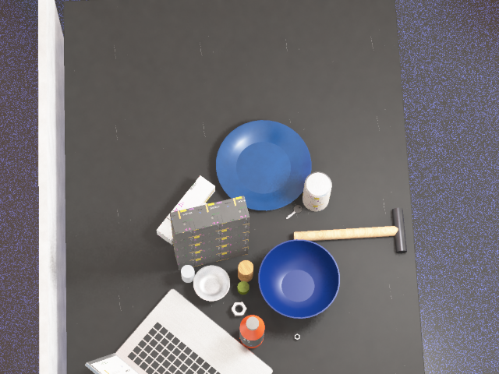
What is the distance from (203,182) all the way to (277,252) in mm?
256

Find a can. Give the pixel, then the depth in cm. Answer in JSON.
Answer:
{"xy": [316, 191], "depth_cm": 383.3}

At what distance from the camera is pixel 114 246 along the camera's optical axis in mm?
3910

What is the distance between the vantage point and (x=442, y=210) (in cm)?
472.9

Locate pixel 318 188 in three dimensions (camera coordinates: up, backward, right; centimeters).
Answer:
(-0.5, -383.5, 16.7)

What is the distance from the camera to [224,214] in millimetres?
3612

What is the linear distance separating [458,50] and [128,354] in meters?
1.644

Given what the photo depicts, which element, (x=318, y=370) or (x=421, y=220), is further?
(x=421, y=220)

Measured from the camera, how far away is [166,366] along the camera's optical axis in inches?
149.81

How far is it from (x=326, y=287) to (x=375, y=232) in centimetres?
18.6

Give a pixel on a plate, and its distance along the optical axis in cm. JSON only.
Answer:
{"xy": [263, 164], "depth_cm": 397.7}

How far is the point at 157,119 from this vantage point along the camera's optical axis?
4.015 m

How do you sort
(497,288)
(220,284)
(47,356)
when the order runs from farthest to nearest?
(497,288), (220,284), (47,356)

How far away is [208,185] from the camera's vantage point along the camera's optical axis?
3.921 meters

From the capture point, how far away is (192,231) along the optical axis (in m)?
3.604

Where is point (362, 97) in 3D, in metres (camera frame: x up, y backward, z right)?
(0.227, -4.041, 0.286)

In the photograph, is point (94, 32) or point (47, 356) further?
point (94, 32)

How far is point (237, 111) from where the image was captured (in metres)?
4.024

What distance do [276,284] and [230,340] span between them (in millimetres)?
180
